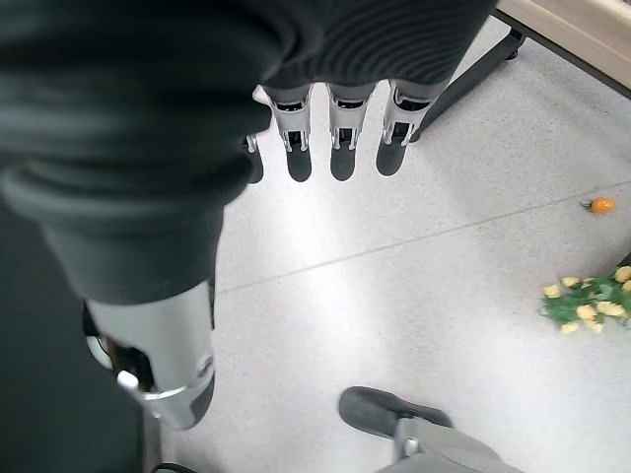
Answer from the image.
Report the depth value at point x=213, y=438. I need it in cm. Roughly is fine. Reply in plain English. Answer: It's 60 centimeters away.
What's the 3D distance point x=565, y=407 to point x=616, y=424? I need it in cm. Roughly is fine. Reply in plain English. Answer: Roughly 8 centimeters in a straight line.
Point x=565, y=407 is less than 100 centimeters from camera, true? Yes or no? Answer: Yes
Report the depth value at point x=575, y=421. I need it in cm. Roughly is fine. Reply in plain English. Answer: I'd say 50 centimeters.
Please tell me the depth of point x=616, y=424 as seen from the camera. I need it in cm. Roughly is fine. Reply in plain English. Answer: That's 49 centimeters.
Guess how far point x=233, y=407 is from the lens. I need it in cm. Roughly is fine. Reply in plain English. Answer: 61 centimeters, roughly.
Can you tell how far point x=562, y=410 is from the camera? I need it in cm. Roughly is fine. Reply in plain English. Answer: Somewhere near 50 centimeters.
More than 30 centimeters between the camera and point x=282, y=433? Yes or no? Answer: Yes
